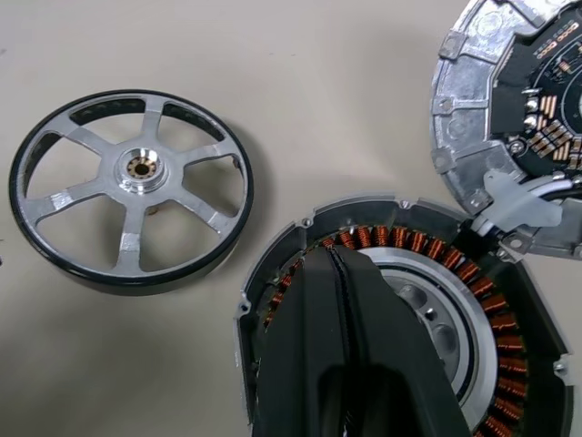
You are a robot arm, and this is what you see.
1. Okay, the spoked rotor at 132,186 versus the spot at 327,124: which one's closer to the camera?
The spoked rotor at 132,186.
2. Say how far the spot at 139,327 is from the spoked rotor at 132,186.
51 millimeters.
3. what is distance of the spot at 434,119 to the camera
119 millimeters.
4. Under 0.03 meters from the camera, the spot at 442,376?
No.
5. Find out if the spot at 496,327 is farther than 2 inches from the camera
Yes.
